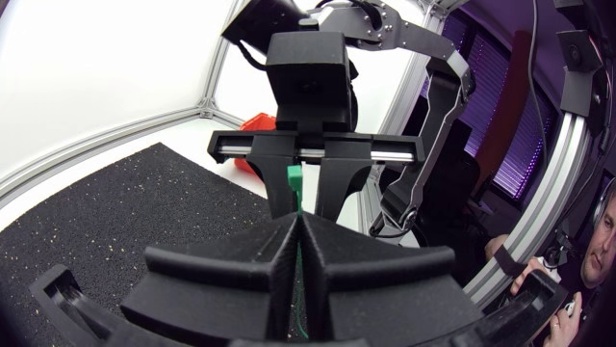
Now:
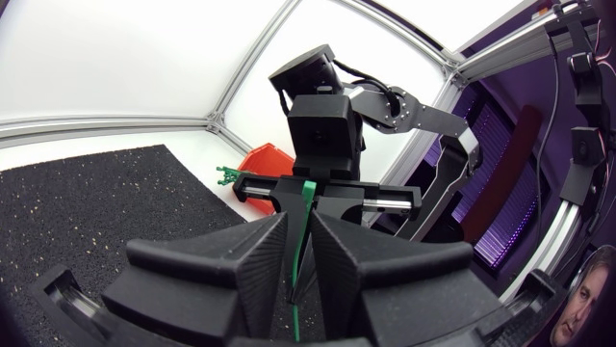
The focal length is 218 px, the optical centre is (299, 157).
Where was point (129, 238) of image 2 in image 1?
[143, 237]
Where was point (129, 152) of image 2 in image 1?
[128, 159]
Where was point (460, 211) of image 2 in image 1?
[473, 145]
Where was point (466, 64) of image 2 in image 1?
out of view
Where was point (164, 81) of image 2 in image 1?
[145, 84]
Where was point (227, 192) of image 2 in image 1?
[229, 169]
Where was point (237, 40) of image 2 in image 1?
[206, 24]
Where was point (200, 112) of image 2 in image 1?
[190, 102]
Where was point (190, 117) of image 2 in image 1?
[180, 109]
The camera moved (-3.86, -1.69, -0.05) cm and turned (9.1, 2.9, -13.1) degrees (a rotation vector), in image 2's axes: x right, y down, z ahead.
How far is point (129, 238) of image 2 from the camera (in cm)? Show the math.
Same point in image 1: (143, 237)
Lens distortion: too large to triangulate
Depth ~ 23.6 cm
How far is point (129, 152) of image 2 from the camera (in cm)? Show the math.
Same point in image 1: (128, 159)
Lens distortion: too large to triangulate
Depth ~ 38.6 cm
